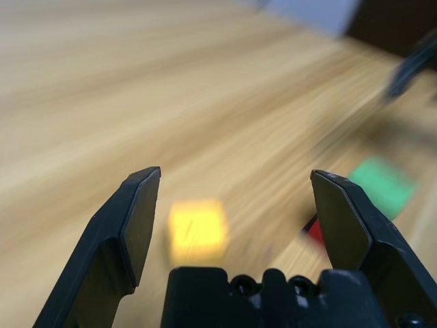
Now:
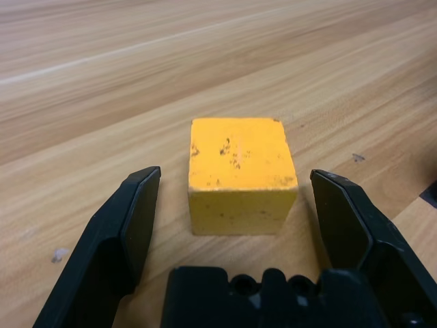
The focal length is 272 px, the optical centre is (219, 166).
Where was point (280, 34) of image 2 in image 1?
[212, 119]
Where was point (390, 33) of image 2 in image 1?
[282, 115]
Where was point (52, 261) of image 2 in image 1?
hidden
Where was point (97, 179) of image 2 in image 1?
hidden
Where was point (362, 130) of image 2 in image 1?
[268, 194]
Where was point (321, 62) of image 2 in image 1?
[241, 142]
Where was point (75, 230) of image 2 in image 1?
hidden
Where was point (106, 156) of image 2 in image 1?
hidden
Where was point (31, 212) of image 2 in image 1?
hidden
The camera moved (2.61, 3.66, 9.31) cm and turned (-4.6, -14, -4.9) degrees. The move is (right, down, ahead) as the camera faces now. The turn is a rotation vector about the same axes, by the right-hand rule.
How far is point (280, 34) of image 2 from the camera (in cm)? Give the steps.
In image 1: (212, 119)
Lens distortion: small
Corrected for the turn = (212, 119) rotated by (4.6, 14, 4.9) degrees = (285, 97)
Disparity in y = 97 - 34 = 63 px
Pixels from centre = 97 - 166 = -69 px
Depth = (focal length × move down - pixels from centre × move ahead) / disparity = (272 × 3.66 - (-69) × 9.31) / 63 = (995.52 - (-642.39)) / 63 = 1637.91 / 63 = 26.0 cm
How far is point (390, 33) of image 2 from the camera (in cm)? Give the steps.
In image 1: (282, 115)
Lens distortion: small
Corrected for the turn = (282, 115) rotated by (4.6, 14, 4.9) degrees = (366, 95)
Disparity in y = 95 - 33 = 62 px
Pixels from centre = 95 - 166 = -71 px
Depth = (focal length × move down - pixels from centre × move ahead) / disparity = (272 × 3.66 - (-71) × 9.31) / 62 = (995.52 - (-661.01)) / 62 = 1656.53 / 62 = 26.7 cm
